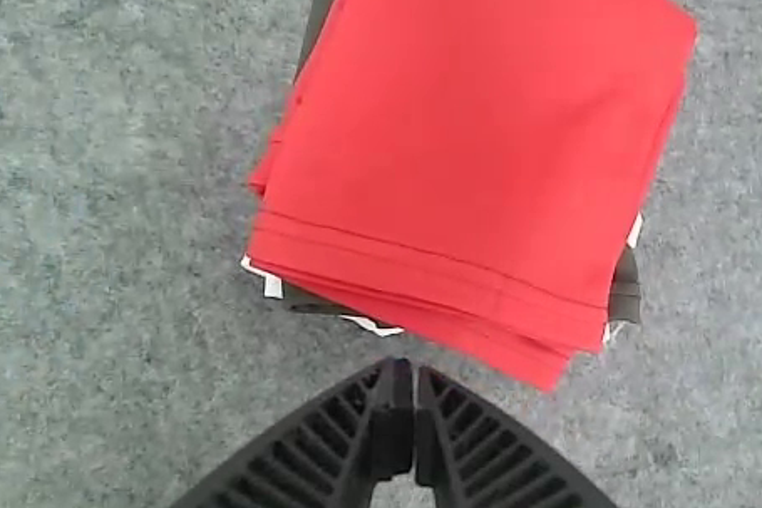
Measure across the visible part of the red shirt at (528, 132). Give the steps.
True size ≈ 15.0 cm
Edges: (306, 60), (655, 173)
Apparent size = √((655 - 306)² + (173 - 60)²) = 367 px
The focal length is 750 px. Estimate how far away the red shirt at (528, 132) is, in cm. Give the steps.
Distance from the camera = focal length · true size / apparent size = 750 · 15.0 / 367 = 30.7 cm
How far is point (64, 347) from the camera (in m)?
0.285
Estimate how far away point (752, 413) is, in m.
0.389
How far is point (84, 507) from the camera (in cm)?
28.0
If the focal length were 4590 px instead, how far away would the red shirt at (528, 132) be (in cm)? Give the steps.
Distance from the camera = focal length · true size / apparent size = 4590 · 15.0 / 367 = 187.6 cm
